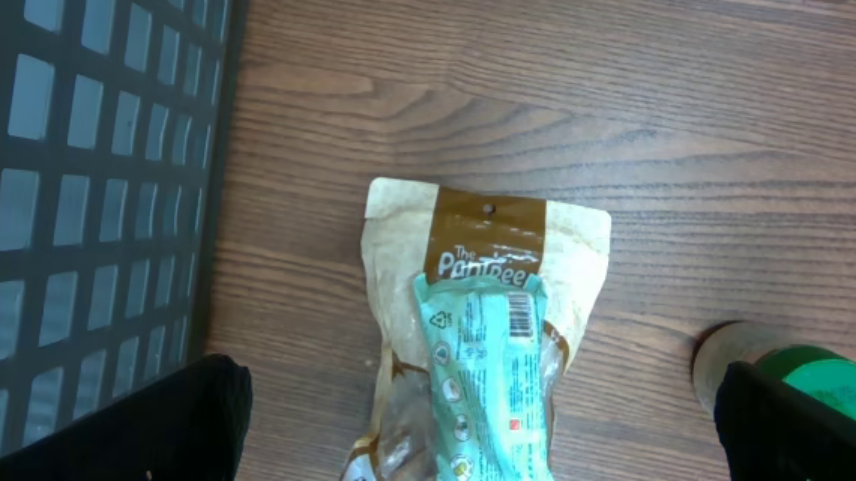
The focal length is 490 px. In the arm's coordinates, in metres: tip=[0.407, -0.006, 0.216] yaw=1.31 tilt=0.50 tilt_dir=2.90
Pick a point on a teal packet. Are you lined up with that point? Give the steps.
Teal packet: at (481, 313)
Where the gripper would land: (478, 284)
Offset right in the image ≈ 0.002 m
Offset up in the image ≈ -0.015 m
Image right, in the arm's axes = (cos(yaw), sin(yaw)) = (cos(1.31), sin(1.31)) = (0.258, 0.966)
Image up, in the arm's axes = (-sin(yaw), cos(yaw)) = (-0.966, 0.258)
Move = offset right · image right + offset up · image up = 0.002 · (0.258, 0.966) + (-0.015) · (-0.966, 0.258) = (0.015, -0.002) m
Goal = tip + move = (0.407, -0.006) + (0.015, -0.002) = (0.422, -0.008) m
Length of the move = √(0.015² + (-0.002)²) = 0.015 m
Lined up (within 0.02 m)? 0.015 < 0.02, so yes
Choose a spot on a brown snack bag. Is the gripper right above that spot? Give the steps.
Brown snack bag: at (448, 233)
Where the gripper would land: (478, 284)
Offset right in the image ≈ -0.018 m
Offset up in the image ≈ 0.028 m
Image right, in the arm's axes = (cos(yaw), sin(yaw)) = (cos(1.31), sin(1.31)) = (0.258, 0.966)
Image up, in the arm's axes = (-sin(yaw), cos(yaw)) = (-0.966, 0.258)
Move = offset right · image right + offset up · image up = -0.018 · (0.258, 0.966) + 0.028 · (-0.966, 0.258) = (-0.032, -0.010) m
Goal = tip + move = (0.407, -0.006) + (-0.032, -0.010) = (0.375, -0.016) m
Length of the move = √((-0.032)² + (-0.010)²) = 0.034 m
Lined up (within 0.02 m)? 0.034 ≥ 0.02, so no
